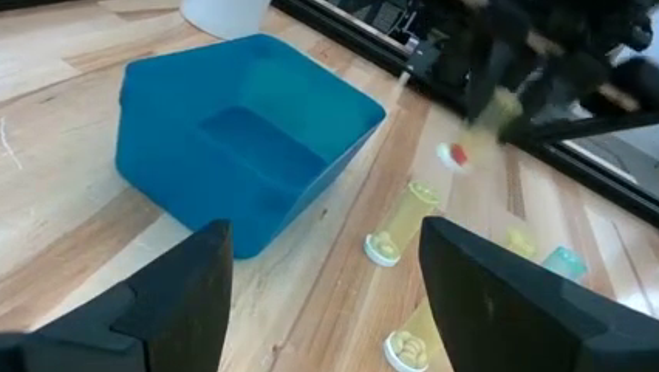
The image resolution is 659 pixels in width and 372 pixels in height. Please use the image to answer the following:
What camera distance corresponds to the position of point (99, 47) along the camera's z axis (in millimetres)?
406

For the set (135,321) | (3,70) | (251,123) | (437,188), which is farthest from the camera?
(437,188)

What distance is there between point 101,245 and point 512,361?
23.2cm

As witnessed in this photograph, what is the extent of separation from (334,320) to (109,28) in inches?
13.14

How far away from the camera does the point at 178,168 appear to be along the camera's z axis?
0.28 meters

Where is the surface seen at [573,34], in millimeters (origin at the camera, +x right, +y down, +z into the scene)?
(162, -102, 342)

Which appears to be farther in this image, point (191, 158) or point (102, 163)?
point (102, 163)

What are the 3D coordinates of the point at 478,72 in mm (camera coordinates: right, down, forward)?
(104, -80, 357)

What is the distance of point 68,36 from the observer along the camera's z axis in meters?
0.40

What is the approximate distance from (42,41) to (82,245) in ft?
0.70

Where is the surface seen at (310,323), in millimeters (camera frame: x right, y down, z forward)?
(-12, 76, 286)

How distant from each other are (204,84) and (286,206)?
6.29 inches

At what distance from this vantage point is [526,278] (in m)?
0.08

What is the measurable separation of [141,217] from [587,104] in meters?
0.33

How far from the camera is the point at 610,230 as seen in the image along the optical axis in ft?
2.09

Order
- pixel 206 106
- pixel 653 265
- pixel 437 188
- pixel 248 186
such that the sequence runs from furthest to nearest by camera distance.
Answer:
pixel 653 265 → pixel 437 188 → pixel 206 106 → pixel 248 186

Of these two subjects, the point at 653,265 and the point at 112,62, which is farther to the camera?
the point at 653,265

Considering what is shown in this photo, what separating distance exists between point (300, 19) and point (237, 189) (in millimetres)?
534

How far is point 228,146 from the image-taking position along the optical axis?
1.264 ft

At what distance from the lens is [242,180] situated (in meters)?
0.26

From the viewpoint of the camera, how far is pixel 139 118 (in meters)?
0.27

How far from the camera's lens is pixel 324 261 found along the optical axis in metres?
0.33

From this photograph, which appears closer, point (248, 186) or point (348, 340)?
point (248, 186)
